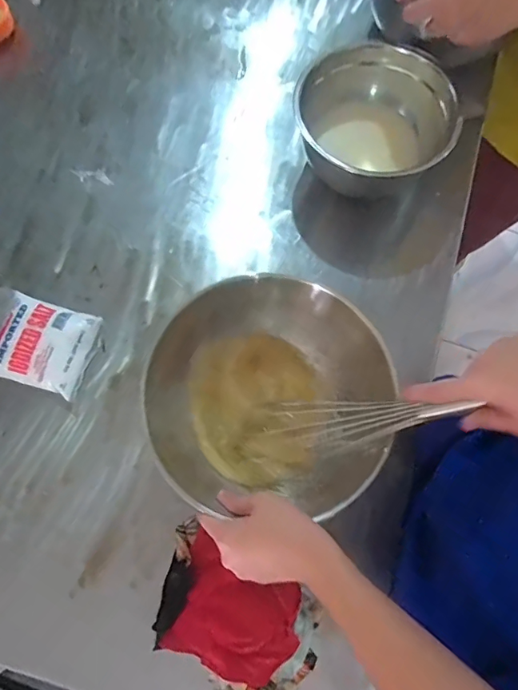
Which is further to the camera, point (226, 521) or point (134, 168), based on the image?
point (134, 168)

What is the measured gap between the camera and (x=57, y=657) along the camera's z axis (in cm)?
45.2

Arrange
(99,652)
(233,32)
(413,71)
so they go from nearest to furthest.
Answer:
(99,652)
(413,71)
(233,32)

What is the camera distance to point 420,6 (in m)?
0.501

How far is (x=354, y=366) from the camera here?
51.6 cm

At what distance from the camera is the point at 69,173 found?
0.621 m

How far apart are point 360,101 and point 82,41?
0.416 meters

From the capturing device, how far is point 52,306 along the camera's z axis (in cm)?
55.5

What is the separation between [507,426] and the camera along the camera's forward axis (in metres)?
0.333

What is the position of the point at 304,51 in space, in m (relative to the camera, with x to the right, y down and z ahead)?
(0.065, -0.424, 0.681)

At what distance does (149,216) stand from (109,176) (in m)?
0.082

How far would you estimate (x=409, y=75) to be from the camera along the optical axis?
1.901 ft

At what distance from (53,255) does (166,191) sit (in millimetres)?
166

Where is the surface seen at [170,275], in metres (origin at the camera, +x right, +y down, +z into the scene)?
(-0.109, -0.085, 0.583)

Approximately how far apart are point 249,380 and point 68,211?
1.053 feet

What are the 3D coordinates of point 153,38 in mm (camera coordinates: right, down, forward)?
(-150, -439, 675)

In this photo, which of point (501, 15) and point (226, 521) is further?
point (501, 15)

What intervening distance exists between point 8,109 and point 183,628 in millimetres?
699

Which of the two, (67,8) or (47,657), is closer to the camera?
(47,657)

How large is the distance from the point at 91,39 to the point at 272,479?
66.4 cm

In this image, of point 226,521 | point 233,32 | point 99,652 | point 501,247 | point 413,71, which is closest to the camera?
point 226,521

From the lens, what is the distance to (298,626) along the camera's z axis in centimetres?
46.9

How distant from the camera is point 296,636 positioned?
468 millimetres
